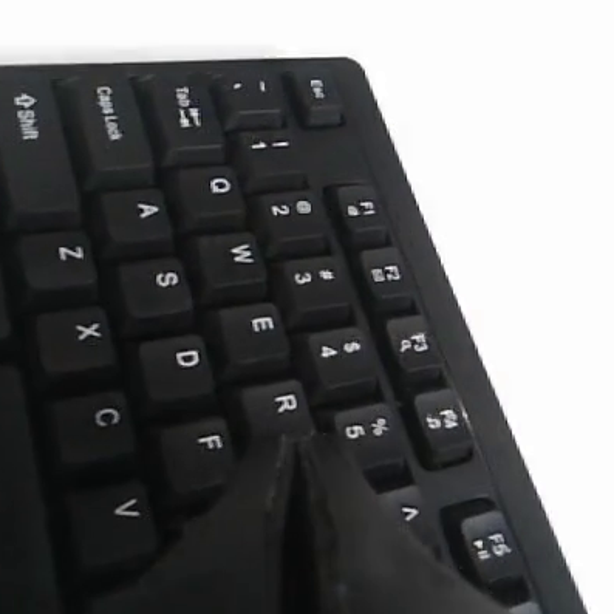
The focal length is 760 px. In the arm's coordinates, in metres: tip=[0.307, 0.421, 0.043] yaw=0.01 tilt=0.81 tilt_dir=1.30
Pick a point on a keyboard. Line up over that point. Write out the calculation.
Keyboard: at (92, 280)
Where the gripper would land: (214, 563)
Error right in the image ≈ -0.034 m
Error up in the image ≈ 0.054 m
Image right, in the arm's axes = (cos(yaw), sin(yaw)) = (cos(0.01), sin(0.01)) = (1.000, 0.010)
Image up, in the arm's axes = (-sin(yaw), cos(yaw)) = (-0.010, 1.000)
Move = error right × image right + error up × image up = -0.034 × (1.000, 0.010) + 0.054 × (-0.010, 1.000) = (-0.035, 0.054) m
New position = tip + move = (0.307, 0.421) + (-0.035, 0.054) = (0.272, 0.475) m
Distance to move = √((-0.035)² + 0.054²) = 0.064 m
Lined up before the move (within 0.02 m)? 0.064 ≥ 0.02, so no
